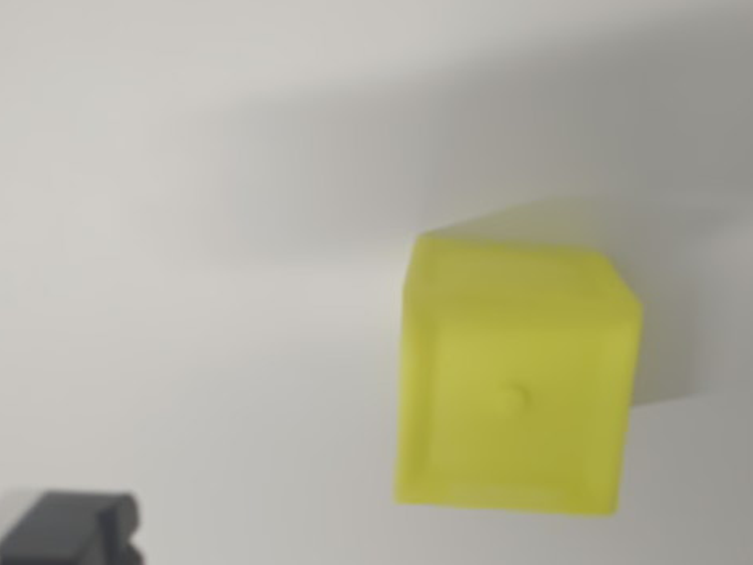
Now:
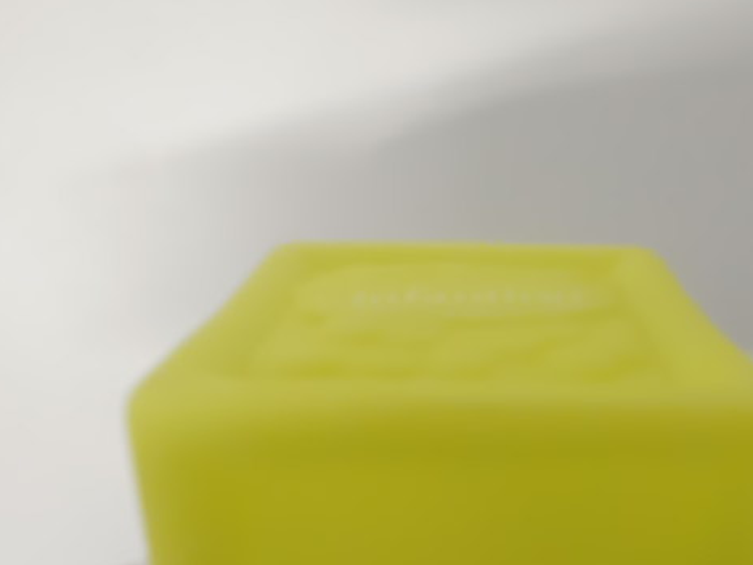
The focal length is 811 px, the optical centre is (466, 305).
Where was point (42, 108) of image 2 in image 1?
[191, 166]
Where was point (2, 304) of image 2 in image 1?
[142, 311]
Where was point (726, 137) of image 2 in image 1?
[706, 219]
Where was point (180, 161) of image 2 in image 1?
[293, 211]
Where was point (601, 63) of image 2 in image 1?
[616, 160]
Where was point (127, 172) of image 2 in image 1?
[251, 217]
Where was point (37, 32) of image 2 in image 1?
[194, 110]
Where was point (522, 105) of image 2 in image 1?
[556, 186]
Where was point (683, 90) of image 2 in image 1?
[676, 183]
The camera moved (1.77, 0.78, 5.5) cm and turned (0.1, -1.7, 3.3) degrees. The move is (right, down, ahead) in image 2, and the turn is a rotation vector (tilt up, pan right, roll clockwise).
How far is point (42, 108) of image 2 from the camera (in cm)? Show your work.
Same point in image 1: (191, 166)
Lens distortion: small
With the camera's turn undone = (191, 166) rotated by (-0.1, 1.7, -3.3) degrees = (210, 184)
Shift in x = 210 - 42 = 168 px
Pixels from centre = 210 - 466 = -256 px
Depth = (focal length * move right - pixels from centre * move ahead) / shift = (811 * 1.77 - (-256) * 5.5) / 168 = (1435.47 - (-1408)) / 168 = 2843.47 / 168 = 16.9 cm
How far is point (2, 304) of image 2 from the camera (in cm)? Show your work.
Same point in image 1: (142, 311)
Lens distortion: small
With the camera's turn undone = (142, 311) rotated by (-0.1, 1.7, -3.3) degrees = (170, 330)
Shift in x = 170 - 2 = 168 px
Pixels from centre = 170 - 466 = -296 px
Depth = (focal length * move right - pixels from centre * move ahead) / shift = (811 * 1.77 - (-296) * 5.5) / 168 = (1435.47 - (-1628)) / 168 = 3063.47 / 168 = 18.2 cm
